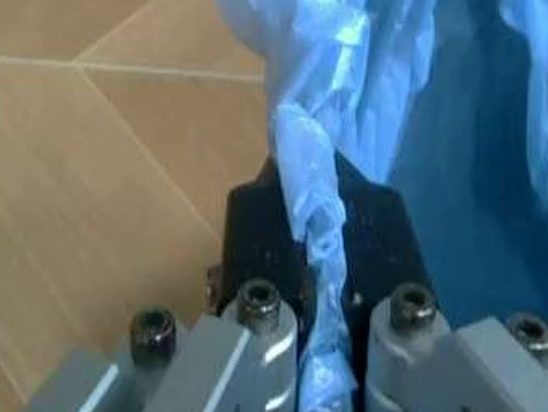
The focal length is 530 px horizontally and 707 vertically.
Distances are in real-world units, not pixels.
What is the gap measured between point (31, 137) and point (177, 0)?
150 mm

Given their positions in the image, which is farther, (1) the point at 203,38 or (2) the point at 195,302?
(1) the point at 203,38

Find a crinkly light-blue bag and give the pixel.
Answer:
(526, 57)

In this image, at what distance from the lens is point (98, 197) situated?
0.35m

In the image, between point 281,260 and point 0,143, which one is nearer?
point 281,260

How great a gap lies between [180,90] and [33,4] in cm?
13.5

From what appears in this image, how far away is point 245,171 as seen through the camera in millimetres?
385

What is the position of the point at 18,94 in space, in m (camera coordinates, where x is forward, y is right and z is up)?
(0.378, -0.188, 0.061)

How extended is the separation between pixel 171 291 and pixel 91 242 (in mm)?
58

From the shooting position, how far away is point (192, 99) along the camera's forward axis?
40.1 cm

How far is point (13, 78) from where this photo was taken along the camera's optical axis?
382 mm

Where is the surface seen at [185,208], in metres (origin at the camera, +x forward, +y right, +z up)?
(0.362, -0.061, -0.001)

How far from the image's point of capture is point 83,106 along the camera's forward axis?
38.2 centimetres

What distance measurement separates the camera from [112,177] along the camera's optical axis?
0.36 m

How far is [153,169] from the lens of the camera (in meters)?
0.37

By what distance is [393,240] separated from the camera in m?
0.12

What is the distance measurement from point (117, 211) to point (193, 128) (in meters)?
0.07
